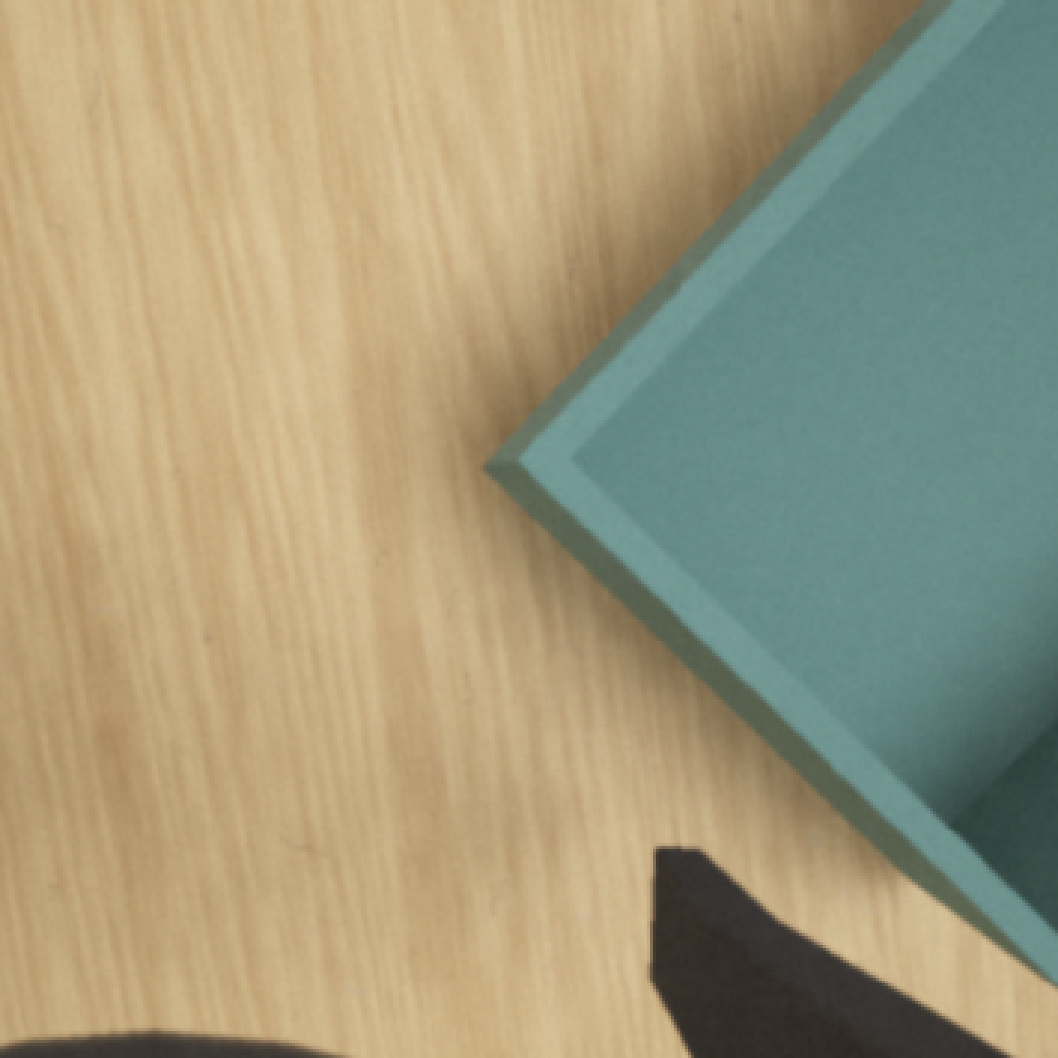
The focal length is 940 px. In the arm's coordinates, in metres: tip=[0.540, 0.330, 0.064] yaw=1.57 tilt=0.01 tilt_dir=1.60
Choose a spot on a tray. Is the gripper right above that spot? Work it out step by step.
Tray: at (916, 469)
Going straight down, the gripper lands at: (324, 825)
Gap right in the image ≈ 0.096 m
Gap up in the image ≈ 0.061 m
Image right, in the arm's axes = (cos(yaw), sin(yaw)) = (cos(1.57), sin(1.57)) = (0.001, 1.000)
Image up, in the arm's axes = (-sin(yaw), cos(yaw)) = (-1.000, 0.001)
Move = gap right * image right + gap up * image up = 0.096 * (0.001, 1.000) + 0.061 * (-1.000, 0.001) = (-0.061, 0.096) m
Target = tip + move = (0.540, 0.330) + (-0.061, 0.096) = (0.479, 0.426) m
Length of the move = sqrt((-0.061)^2 + 0.096^2) = 0.114 m
Lined up (within 0.02 m)? 0.114 >= 0.02, so no
